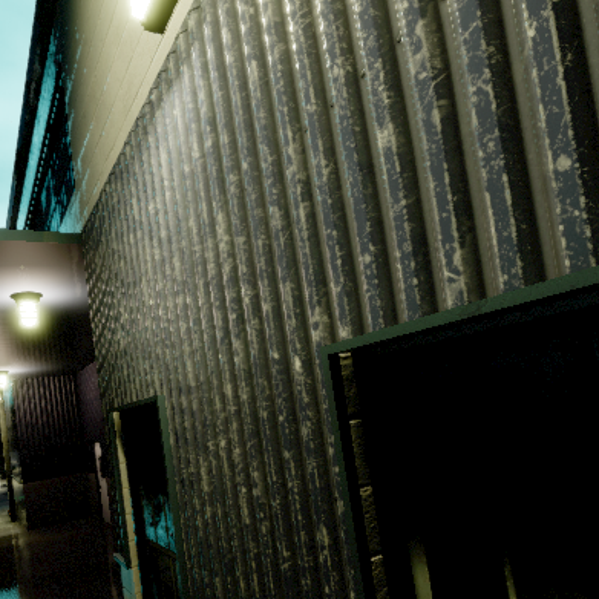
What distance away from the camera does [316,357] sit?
1929 millimetres

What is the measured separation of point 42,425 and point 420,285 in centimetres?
1693

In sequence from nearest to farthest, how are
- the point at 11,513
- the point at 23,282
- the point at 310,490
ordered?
the point at 310,490 → the point at 23,282 → the point at 11,513

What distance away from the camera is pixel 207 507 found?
2.80 m

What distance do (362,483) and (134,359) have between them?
2.73 meters

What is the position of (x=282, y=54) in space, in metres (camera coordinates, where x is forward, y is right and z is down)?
(2.12, -0.08, -0.95)

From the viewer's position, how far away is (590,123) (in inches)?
45.5

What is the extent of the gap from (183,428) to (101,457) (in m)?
12.2

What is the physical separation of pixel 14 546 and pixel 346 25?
50.2 ft

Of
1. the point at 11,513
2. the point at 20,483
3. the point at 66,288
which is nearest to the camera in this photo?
the point at 66,288

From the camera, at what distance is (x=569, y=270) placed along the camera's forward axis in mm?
1170

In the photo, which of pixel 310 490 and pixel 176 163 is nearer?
pixel 310 490

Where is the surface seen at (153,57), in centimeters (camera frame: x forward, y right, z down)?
(332, -93, -150)

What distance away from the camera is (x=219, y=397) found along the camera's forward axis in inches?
104

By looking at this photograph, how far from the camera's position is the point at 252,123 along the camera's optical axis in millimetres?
2324

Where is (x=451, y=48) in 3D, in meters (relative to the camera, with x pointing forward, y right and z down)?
(1.46, 0.40, -0.65)

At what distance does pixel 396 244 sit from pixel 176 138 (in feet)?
6.36

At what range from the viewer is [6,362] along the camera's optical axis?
11843 millimetres

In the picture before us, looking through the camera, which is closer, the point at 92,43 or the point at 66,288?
the point at 92,43

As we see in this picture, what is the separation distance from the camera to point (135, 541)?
14.2 ft

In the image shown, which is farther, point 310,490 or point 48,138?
point 48,138

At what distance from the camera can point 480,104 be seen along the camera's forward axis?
138 centimetres

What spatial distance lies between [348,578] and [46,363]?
44.1 ft
